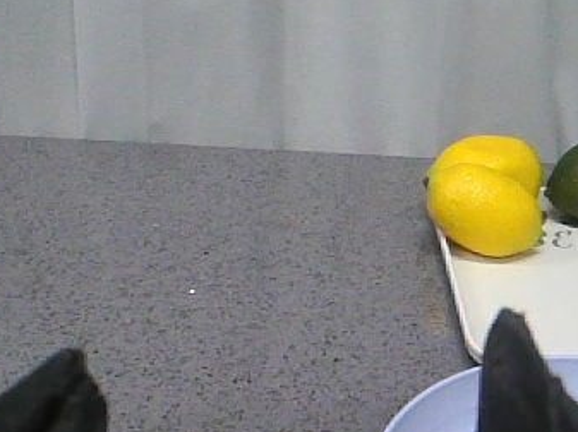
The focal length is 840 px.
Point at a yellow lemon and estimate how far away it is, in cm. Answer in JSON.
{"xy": [481, 208], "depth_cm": 54.4}
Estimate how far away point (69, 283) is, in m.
0.521
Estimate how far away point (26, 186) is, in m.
0.663
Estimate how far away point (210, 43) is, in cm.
72.6
